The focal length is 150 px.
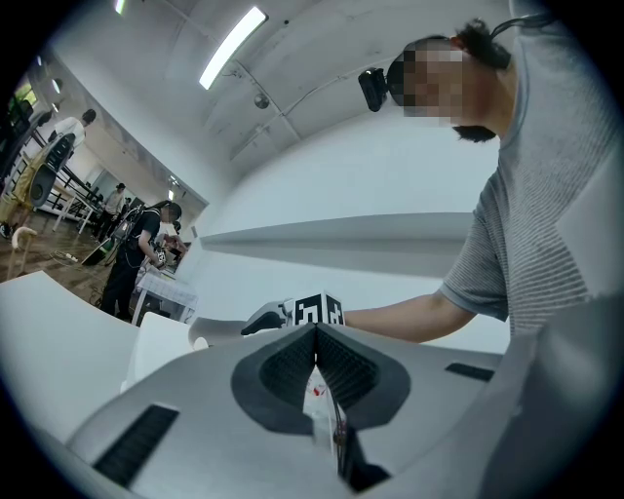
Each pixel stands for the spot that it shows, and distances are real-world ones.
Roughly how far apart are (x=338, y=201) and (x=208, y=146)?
3.170 m

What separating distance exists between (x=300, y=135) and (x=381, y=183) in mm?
1816

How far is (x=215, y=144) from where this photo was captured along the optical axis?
7.405ft

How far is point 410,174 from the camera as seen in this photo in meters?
0.489

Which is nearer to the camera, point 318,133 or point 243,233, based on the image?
point 243,233

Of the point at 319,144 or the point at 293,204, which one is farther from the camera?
the point at 319,144

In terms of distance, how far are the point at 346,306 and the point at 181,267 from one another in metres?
2.760

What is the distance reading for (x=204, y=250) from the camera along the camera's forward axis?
2112 millimetres

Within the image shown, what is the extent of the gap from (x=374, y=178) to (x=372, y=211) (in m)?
0.204

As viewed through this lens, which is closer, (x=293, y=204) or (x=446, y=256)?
(x=446, y=256)

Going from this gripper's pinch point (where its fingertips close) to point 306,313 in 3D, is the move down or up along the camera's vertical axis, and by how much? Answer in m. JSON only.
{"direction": "down", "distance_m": 0.044}

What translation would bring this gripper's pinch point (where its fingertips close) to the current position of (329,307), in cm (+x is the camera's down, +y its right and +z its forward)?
(3.5, 1.8, 10.5)

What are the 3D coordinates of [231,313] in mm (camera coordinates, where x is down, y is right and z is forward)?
(447, -558, 905)

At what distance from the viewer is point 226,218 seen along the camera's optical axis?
1587mm

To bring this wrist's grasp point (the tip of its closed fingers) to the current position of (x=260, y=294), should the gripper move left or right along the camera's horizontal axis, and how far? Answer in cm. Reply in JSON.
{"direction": "left", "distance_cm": 31.4}

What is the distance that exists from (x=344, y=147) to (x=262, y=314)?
1.149 meters

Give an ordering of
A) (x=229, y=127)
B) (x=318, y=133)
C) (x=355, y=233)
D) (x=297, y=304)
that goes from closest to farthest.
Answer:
(x=297, y=304), (x=355, y=233), (x=318, y=133), (x=229, y=127)

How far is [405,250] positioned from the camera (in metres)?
0.513

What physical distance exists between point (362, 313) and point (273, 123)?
242.7 cm

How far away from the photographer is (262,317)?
0.275m

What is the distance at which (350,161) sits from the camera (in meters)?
0.782

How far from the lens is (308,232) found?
759 millimetres

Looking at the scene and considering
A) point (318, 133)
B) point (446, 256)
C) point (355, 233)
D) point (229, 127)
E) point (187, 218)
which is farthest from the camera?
point (187, 218)

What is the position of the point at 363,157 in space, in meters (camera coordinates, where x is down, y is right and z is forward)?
(-0.530, 0.295, 0.739)

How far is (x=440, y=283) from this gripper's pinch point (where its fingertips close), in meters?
0.501

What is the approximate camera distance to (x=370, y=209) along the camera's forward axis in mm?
510

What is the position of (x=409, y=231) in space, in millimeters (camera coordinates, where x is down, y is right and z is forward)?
(-66, 358, 482)
